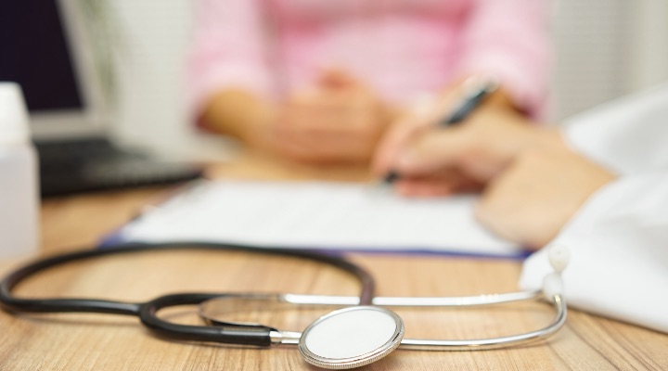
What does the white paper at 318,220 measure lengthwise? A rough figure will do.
11 in.
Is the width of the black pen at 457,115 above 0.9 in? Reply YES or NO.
NO.
